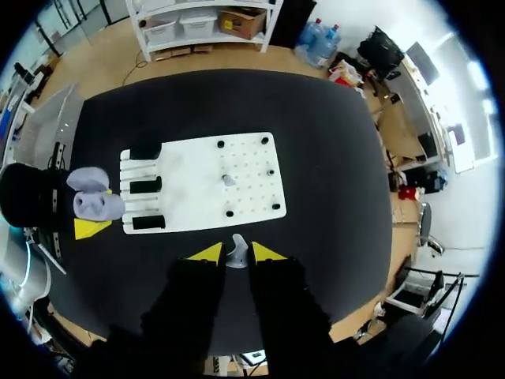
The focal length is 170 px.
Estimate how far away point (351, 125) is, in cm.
35.3
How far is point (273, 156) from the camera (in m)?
0.30
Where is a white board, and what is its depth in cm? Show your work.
Pixel: (195, 200)
Endpoints: (195, 139), (206, 228)
Span in the image = √((206 − 195)² + (228 − 139)²) = 90 px
Physical span ≈ 15.5 cm
Depth = focal length × physical span / span in the image = 170 × 15.5 / 90 = 29.3 cm
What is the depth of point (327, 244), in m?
0.30
